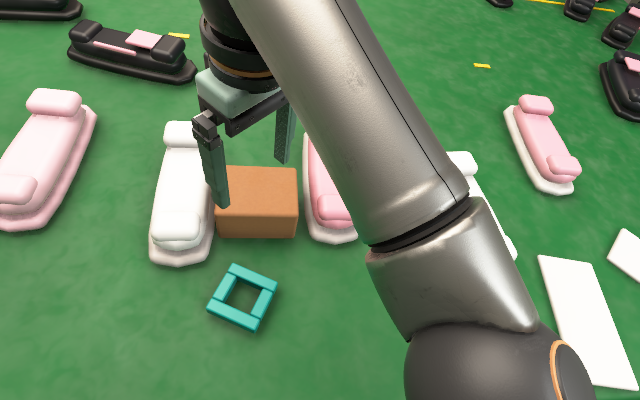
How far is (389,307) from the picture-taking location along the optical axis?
0.629 feet

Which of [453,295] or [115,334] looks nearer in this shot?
[453,295]

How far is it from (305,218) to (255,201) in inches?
4.79

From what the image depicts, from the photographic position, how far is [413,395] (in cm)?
17.2

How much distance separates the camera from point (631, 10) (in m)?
1.254

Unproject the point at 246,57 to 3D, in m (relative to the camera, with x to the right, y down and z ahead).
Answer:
(-0.048, -0.094, 0.227)

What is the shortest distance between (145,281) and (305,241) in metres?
0.259

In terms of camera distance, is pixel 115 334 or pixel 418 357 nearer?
pixel 418 357

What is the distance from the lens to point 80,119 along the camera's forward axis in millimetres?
631

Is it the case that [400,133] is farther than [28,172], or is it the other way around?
[28,172]

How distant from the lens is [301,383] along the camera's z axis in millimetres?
482

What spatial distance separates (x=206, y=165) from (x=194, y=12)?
84.0 cm

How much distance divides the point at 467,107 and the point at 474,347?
2.831 feet

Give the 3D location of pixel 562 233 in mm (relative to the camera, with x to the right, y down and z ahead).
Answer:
(498, 69, 709)

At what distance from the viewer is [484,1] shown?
4.209 ft

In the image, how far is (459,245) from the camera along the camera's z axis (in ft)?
0.520

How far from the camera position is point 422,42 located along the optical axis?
1049mm

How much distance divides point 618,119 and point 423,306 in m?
1.163

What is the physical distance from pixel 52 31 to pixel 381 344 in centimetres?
99.6

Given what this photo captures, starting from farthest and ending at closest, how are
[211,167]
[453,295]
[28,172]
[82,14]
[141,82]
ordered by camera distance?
[82,14] → [141,82] → [28,172] → [211,167] → [453,295]

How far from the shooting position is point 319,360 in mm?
502

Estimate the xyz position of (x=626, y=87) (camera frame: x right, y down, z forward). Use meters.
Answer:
(0.872, -0.320, 0.982)

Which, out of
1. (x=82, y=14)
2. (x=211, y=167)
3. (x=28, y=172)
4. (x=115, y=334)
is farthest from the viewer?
(x=82, y=14)
